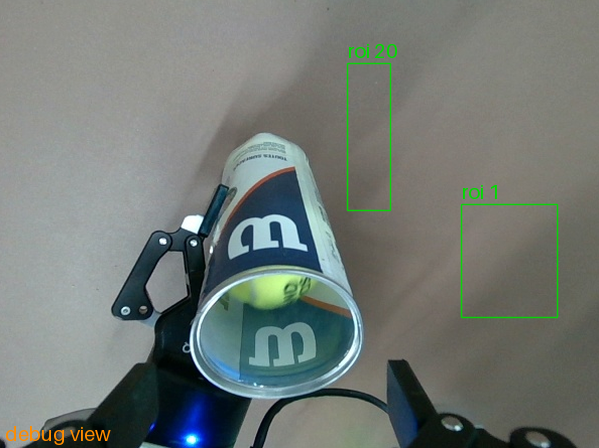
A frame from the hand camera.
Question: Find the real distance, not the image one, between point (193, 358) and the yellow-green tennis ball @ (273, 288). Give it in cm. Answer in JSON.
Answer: {"value_cm": 6}

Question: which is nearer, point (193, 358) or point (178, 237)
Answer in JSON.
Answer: {"value": "point (193, 358)"}

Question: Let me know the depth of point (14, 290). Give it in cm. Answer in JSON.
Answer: {"value_cm": 38}

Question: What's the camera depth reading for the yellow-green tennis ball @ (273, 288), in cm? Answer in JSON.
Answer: {"value_cm": 21}

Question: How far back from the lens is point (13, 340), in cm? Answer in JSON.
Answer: {"value_cm": 41}

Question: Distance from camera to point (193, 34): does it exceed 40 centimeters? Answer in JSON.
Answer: {"value": false}

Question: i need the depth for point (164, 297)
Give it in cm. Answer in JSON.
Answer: {"value_cm": 40}

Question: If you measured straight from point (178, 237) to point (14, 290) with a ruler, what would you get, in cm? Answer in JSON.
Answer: {"value_cm": 25}

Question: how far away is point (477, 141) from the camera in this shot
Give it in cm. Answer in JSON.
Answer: {"value_cm": 35}

